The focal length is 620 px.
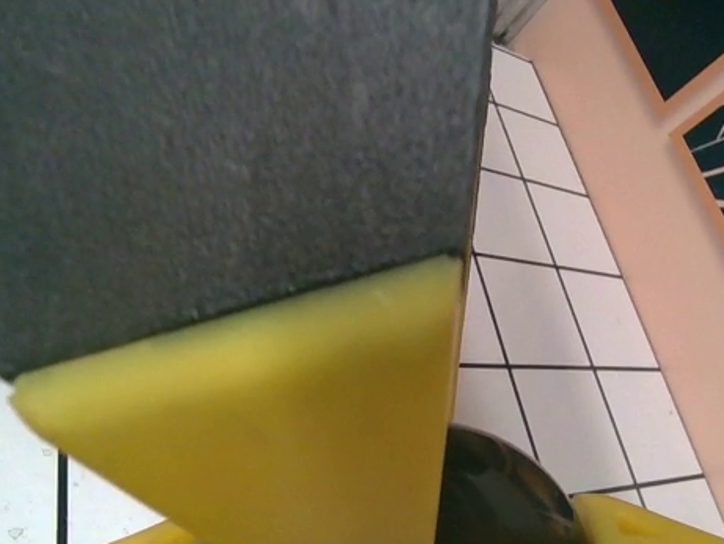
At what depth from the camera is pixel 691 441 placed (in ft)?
1.737

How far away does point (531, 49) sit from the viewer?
757 millimetres

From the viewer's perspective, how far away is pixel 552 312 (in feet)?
1.708

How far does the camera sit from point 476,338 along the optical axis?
45.8cm

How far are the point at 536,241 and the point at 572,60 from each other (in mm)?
264

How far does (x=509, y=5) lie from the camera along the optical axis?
0.763 metres

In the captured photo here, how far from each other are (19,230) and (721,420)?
0.589 meters

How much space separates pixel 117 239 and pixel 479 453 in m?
0.048

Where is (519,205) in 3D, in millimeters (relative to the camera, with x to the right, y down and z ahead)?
(147, -62, 579)

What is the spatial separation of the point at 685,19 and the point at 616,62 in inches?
3.03

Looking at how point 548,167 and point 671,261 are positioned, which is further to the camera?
point 548,167

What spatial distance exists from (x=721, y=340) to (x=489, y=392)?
0.240 m

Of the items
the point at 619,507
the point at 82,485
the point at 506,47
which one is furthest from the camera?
the point at 506,47

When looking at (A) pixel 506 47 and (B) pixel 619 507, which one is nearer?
(B) pixel 619 507

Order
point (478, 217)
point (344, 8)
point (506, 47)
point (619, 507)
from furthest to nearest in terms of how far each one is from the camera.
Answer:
1. point (506, 47)
2. point (478, 217)
3. point (619, 507)
4. point (344, 8)

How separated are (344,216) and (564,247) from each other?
57.5 centimetres

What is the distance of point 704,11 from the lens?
0.574m

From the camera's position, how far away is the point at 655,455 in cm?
49.4

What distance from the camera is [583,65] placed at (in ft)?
2.259

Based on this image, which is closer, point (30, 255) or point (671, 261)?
point (30, 255)

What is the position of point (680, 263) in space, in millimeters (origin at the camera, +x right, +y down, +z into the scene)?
(296, -8, 562)

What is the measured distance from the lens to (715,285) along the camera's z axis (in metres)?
0.532

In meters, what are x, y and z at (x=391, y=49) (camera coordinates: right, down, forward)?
(0.002, -0.013, 0.038)
